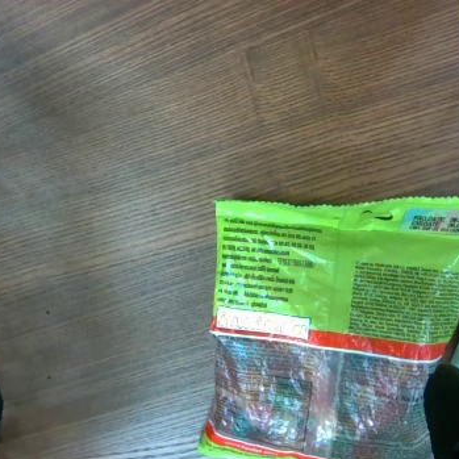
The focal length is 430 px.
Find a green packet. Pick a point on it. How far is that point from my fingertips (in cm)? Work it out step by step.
Where the fingertips would meet: at (211, 389), depth ≈ 9.5 cm
Green packet: at (347, 276), depth ≈ 22.0 cm
Ahead = object depth - fingertip depth = 22.0 - 9.5 = 12.5 cm
Right of the fingertips ≈ 6.9 cm
Down from the fingertips ≈ -1.4 cm
Total distance = √(ahead² + right² + down²) = √(12.5² + 6.9² + (-1.4)²) = 14.3 cm
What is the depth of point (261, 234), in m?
0.23
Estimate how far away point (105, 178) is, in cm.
26.1
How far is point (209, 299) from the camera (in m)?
0.26
